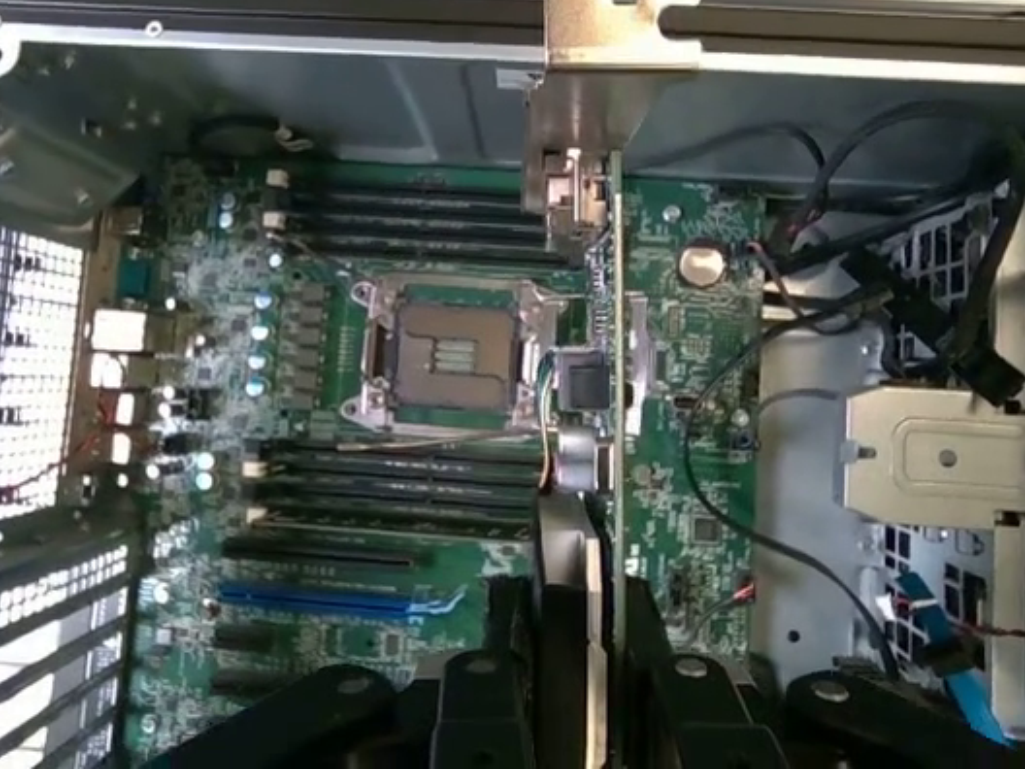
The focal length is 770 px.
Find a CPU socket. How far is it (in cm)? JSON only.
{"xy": [455, 346], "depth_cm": 36.3}
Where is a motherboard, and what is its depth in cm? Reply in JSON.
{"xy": [346, 352], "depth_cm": 36.6}
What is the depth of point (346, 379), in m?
0.365
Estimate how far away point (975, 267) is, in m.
0.293
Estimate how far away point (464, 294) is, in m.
0.366
